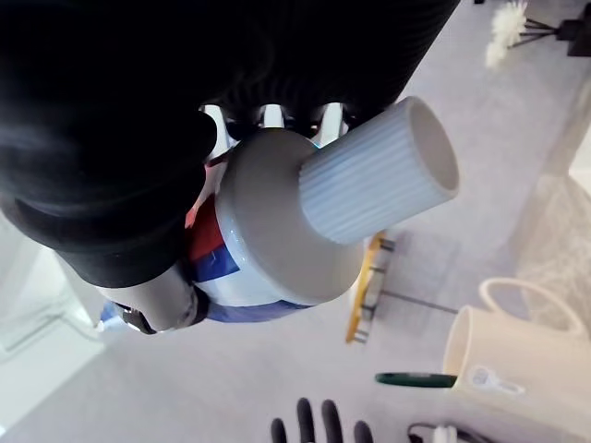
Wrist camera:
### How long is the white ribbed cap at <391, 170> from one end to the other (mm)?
46

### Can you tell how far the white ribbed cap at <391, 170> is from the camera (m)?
0.070

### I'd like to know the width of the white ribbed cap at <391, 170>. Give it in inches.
1.1

